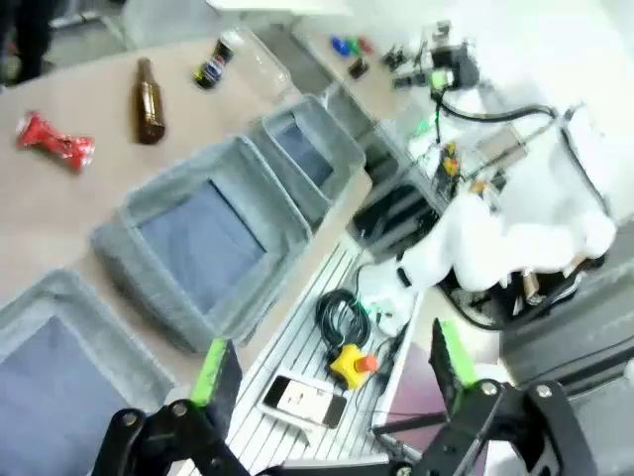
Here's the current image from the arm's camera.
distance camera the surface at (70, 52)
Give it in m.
1.448 metres
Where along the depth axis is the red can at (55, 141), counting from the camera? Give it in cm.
39.0 centimetres
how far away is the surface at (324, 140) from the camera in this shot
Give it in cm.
90.4 centimetres
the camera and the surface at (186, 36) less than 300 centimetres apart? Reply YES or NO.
YES
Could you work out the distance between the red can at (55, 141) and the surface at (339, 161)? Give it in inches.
26.5 inches
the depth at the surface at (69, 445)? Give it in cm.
28.4 centimetres
